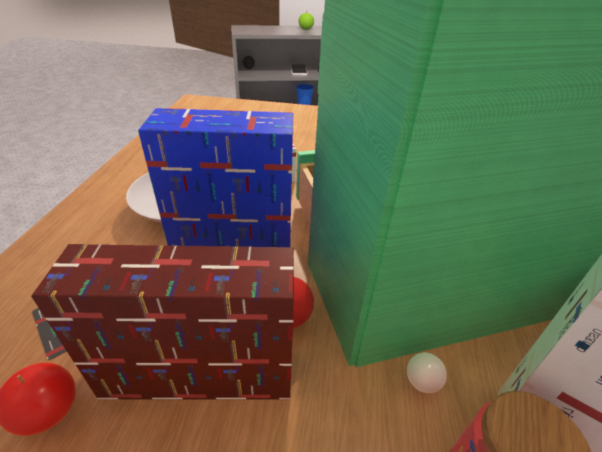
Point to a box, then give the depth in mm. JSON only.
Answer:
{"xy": [221, 175], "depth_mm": 410}

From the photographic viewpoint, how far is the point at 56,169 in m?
2.30

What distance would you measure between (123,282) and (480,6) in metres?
0.30

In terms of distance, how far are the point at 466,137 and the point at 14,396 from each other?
0.42 m

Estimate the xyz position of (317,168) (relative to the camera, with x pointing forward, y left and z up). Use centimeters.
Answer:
(42.2, -1.9, 6.6)

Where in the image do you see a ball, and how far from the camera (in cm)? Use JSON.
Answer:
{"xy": [427, 373], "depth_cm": 36.9}

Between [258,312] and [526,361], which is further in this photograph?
[526,361]

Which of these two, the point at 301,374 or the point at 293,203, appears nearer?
the point at 301,374

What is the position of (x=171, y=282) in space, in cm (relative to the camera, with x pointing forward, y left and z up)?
(28.6, 10.1, -4.4)

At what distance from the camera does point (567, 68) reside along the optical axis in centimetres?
23.6

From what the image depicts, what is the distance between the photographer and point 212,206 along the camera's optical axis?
0.43 meters

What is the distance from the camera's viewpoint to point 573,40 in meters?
0.22

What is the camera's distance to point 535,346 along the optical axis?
0.33 m

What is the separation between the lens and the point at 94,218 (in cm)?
59.9

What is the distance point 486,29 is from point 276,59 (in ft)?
5.71

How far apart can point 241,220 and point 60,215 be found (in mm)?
357

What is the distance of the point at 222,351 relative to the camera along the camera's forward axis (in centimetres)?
32.2

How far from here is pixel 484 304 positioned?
400mm

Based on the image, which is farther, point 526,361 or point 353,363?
point 353,363
